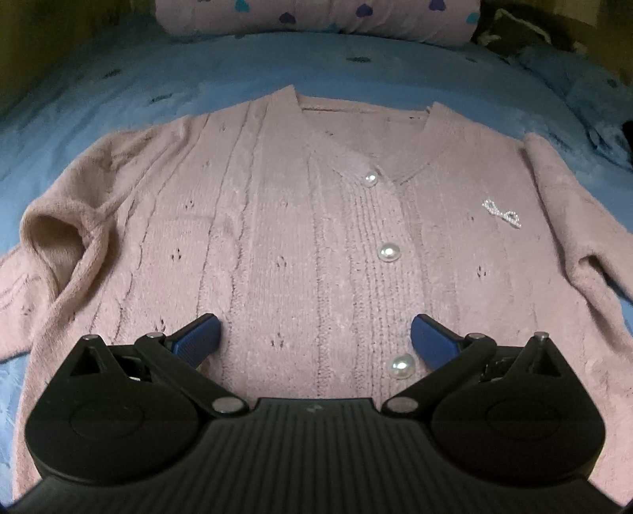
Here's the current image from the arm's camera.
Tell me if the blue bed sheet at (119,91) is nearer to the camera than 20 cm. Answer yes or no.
No.
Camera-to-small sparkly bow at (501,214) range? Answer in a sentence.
The small sparkly bow at (501,214) appears at a camera distance of 20.6 cm.
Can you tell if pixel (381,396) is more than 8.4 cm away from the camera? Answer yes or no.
Yes.
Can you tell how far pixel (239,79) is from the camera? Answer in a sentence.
The camera is separated from pixel (239,79) by 39.6 cm.
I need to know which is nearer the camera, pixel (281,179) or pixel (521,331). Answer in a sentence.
When pixel (281,179) and pixel (521,331) are compared by distance to the camera, the closer is pixel (521,331).
